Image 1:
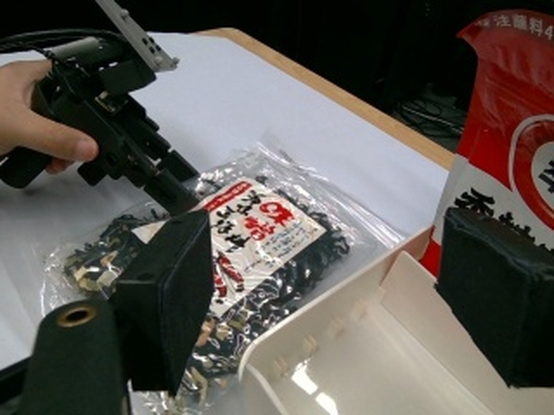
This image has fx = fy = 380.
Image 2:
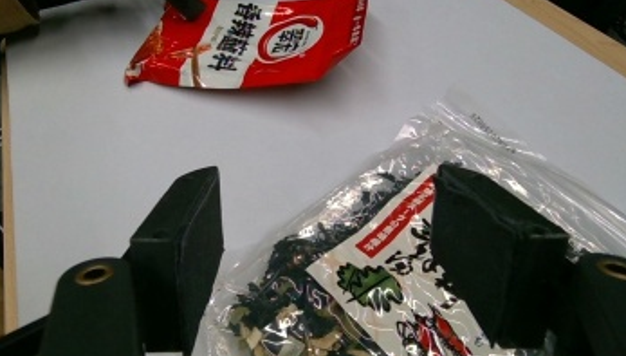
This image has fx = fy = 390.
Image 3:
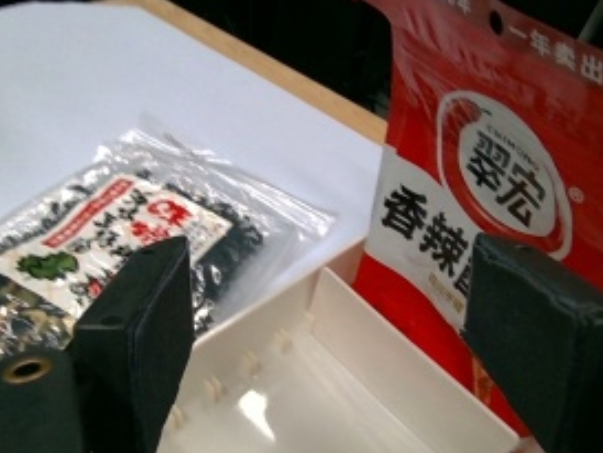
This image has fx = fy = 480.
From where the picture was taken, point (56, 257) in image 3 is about 29 cm away.
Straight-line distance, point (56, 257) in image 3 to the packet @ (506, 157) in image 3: 26 cm.
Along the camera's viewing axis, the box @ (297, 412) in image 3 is 26 cm out.
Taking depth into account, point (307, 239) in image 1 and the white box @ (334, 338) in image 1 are 8 cm apart.
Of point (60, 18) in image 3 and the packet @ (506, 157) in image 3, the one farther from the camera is point (60, 18) in image 3.
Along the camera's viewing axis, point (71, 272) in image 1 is 27 cm out.
